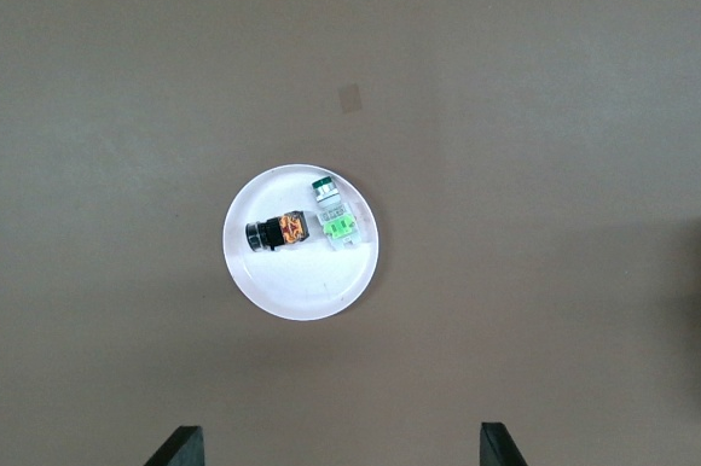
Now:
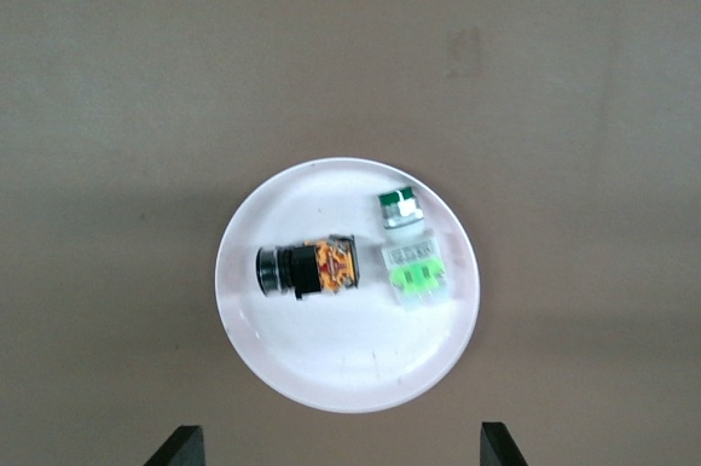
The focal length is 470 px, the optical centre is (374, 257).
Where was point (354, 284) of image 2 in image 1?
[305, 238]
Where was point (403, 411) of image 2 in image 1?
[347, 319]
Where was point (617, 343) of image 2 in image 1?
[470, 258]
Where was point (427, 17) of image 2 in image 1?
[327, 82]
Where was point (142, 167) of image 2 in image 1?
[174, 186]
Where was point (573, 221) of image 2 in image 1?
[429, 186]
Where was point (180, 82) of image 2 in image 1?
[193, 134]
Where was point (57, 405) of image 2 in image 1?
[131, 344]
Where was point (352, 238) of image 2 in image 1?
[301, 212]
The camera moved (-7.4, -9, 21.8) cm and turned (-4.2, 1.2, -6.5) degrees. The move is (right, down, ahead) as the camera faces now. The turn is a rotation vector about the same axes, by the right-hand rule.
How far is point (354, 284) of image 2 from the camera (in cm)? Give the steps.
Match in image 1: (305, 238)
Lens distortion: small
With the camera's turn undone = (305, 238) rotated by (4.2, -1.2, 6.5) degrees = (299, 195)
Disparity in y = 195 - 284 = -89 px
Pixels from centre = 195 - 257 = -62 px
Depth = (focal length × move down - pixels from centre × move ahead) / disparity = (470 × (-9) - (-62) × 21.8) / (-89) = (-4230 - (-1351.6)) / (-89) = -2878.4 / (-89) = 32.3 cm
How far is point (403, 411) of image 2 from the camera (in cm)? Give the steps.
Match in image 1: (347, 319)
Lens distortion: small
With the camera's turn undone = (347, 319) rotated by (4.2, -1.2, 6.5) degrees = (332, 280)
Disparity in y = 280 - 411 = -131 px
Pixels from centre = 280 - 257 = 23 px
Depth = (focal length × move down - pixels from centre × move ahead) / disparity = (470 × (-9) - 23 × 21.8) / (-131) = (-4230 - 501.4) / (-131) = -4731.4 / (-131) = 36.1 cm
